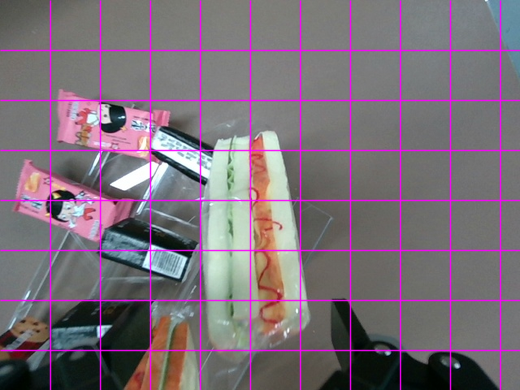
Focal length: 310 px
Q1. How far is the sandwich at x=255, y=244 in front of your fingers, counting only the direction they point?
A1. 2.6 cm

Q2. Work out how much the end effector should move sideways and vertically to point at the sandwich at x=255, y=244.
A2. right 0.5 cm / up 2.2 cm

